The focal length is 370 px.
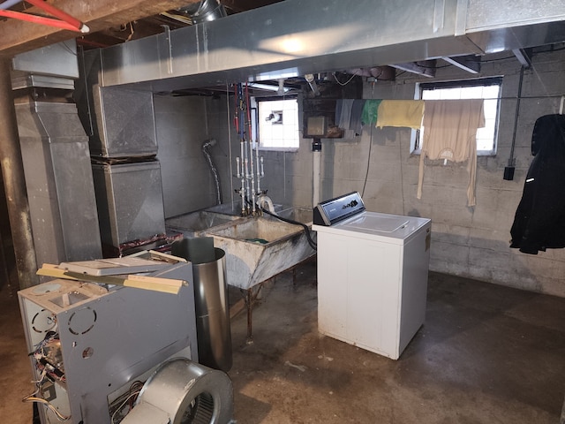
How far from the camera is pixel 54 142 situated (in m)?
2.36

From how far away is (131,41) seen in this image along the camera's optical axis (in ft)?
7.88

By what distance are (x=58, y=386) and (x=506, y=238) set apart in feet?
13.5

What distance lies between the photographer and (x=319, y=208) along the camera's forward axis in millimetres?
2889

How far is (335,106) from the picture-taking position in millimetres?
4176

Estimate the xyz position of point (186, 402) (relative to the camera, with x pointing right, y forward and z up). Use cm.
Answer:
(-46, 176, -91)

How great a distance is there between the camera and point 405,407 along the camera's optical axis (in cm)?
233

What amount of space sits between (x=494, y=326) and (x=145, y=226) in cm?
314

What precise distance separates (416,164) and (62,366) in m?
3.88

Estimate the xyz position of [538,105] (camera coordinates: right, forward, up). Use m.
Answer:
(2.47, 3.56, 1.03)

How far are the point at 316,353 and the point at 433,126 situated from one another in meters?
2.54

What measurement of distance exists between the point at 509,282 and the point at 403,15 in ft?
11.7

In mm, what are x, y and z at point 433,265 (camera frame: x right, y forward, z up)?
(1826, 4445, -644)

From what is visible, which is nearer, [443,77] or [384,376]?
[384,376]

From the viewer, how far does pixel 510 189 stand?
3.82 meters

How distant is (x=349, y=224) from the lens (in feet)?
9.61

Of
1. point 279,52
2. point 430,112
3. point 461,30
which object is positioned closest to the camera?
point 461,30

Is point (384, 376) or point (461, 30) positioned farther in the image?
point (384, 376)

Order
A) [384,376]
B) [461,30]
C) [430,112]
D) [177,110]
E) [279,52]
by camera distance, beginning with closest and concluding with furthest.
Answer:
[461,30], [279,52], [384,376], [430,112], [177,110]

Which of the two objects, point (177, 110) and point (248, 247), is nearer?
point (248, 247)

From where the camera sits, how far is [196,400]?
2.06 meters

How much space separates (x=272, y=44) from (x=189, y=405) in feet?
6.31

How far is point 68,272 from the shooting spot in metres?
1.92
